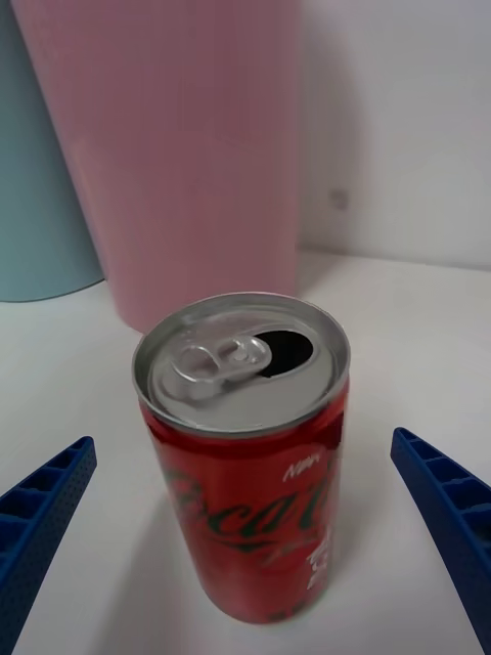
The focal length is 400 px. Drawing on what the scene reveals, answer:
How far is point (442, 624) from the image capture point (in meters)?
0.13

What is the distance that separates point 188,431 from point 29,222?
28.9 centimetres

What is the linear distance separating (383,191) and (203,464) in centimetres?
30.2

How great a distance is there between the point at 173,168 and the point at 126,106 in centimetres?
3.6

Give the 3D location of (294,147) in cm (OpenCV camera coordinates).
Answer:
(3.3, -11.5, 25.3)

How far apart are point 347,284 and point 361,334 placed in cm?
6.7

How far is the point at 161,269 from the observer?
249mm

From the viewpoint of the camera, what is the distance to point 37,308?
33.1cm

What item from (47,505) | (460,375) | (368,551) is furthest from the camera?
(460,375)

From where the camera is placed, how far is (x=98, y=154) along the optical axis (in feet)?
0.71

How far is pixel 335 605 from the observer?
0.14 m

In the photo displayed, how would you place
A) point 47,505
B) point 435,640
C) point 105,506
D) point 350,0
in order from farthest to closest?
point 350,0
point 105,506
point 435,640
point 47,505

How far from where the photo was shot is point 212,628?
0.14 m

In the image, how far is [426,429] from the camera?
19.8 cm

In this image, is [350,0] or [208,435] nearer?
[208,435]

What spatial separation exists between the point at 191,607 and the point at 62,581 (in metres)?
0.05

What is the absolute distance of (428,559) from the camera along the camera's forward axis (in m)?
0.15

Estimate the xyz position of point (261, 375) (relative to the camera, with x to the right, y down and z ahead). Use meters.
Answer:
(0.005, 0.010, 0.094)

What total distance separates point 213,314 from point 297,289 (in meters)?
0.22

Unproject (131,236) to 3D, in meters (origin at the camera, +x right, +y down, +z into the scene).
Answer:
(-0.066, -0.056, 0.241)

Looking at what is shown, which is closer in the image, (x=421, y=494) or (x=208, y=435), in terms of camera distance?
(x=208, y=435)

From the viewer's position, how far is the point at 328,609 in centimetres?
13.9

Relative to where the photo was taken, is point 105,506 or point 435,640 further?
point 105,506
